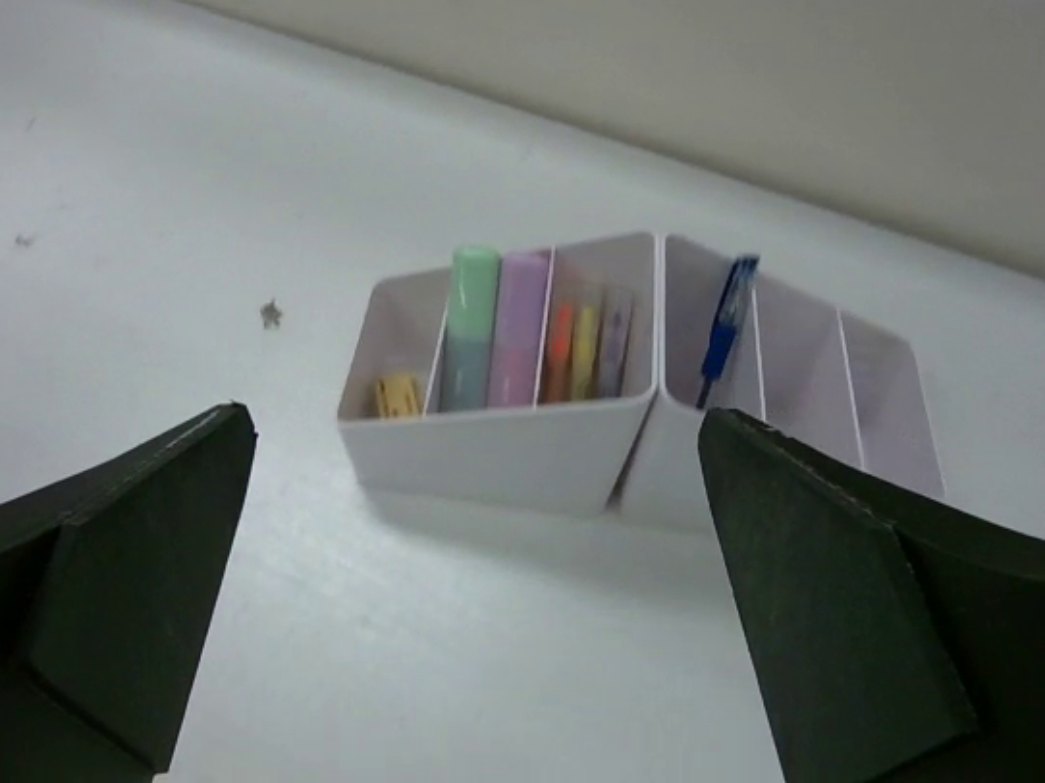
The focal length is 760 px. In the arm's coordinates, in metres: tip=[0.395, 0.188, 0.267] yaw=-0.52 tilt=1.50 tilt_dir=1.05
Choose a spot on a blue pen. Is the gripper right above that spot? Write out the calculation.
Blue pen: pixel (733, 305)
Going straight down, the gripper lands at: (476, 697)
Error right in the picture: about 0.123 m
Error up in the picture: about 0.151 m
Picture right, in the arm's axes = (cos(yaw), sin(yaw)) = (cos(-0.52), sin(-0.52)) = (0.868, -0.497)
Picture up, in the arm's axes = (-sin(yaw), cos(yaw)) = (0.497, 0.868)
Move = error right * picture right + error up * picture up = 0.123 * (0.868, -0.497) + 0.151 * (0.497, 0.868) = (0.182, 0.070) m
Goal = tip + move = (0.395, 0.188) + (0.182, 0.070) = (0.577, 0.258) m
Distance to move = sqrt(0.182^2 + 0.070^2) = 0.195 m
Lined up (within 0.02 m)? 0.195 >= 0.02, so no
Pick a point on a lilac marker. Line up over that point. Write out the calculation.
Lilac marker: pixel (523, 270)
Going straight down, the gripper lands at: (476, 697)
Error right in the picture: about 0.023 m
Error up in the picture: about 0.165 m
Picture right, in the arm's axes = (cos(yaw), sin(yaw)) = (cos(-0.52), sin(-0.52)) = (0.868, -0.497)
Picture up, in the arm's axes = (-sin(yaw), cos(yaw)) = (0.497, 0.868)
Move = error right * picture right + error up * picture up = 0.023 * (0.868, -0.497) + 0.165 * (0.497, 0.868) = (0.102, 0.132) m
Goal = tip + move = (0.395, 0.188) + (0.102, 0.132) = (0.497, 0.320) m
Distance to move = sqrt(0.102^2 + 0.132^2) = 0.167 m
Lined up to begin with (within 0.02 m)? 0.167 >= 0.02, so no
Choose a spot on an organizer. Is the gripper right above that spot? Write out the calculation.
Organizer: pixel (818, 373)
Going straight down, the gripper lands at: (476, 697)
Error right in the picture: about 0.178 m
Error up in the picture: about 0.142 m
Picture right, in the arm's axes = (cos(yaw), sin(yaw)) = (cos(-0.52), sin(-0.52)) = (0.868, -0.497)
Picture up, in the arm's axes = (-sin(yaw), cos(yaw)) = (0.497, 0.868)
Move = error right * picture right + error up * picture up = 0.178 * (0.868, -0.497) + 0.142 * (0.497, 0.868) = (0.225, 0.035) m
Goal = tip + move = (0.395, 0.188) + (0.225, 0.035) = (0.620, 0.223) m
Distance to move = sqrt(0.225^2 + 0.035^2) = 0.228 m
Lined up (within 0.02 m)? 0.228 >= 0.02, so no
